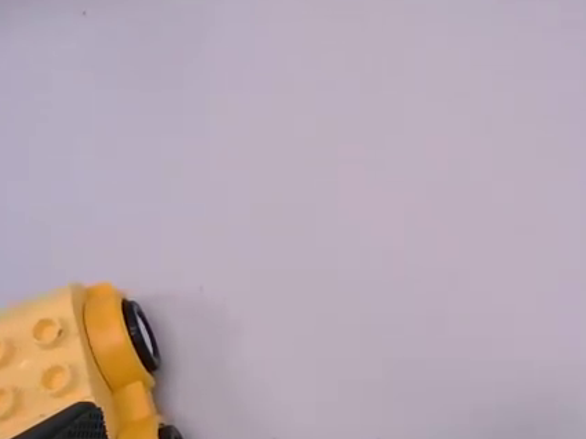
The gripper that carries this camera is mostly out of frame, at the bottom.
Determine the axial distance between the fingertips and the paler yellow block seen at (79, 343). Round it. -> approximately 6 cm
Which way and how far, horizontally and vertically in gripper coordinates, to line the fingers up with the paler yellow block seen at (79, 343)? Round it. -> 9 cm left; 3 cm down
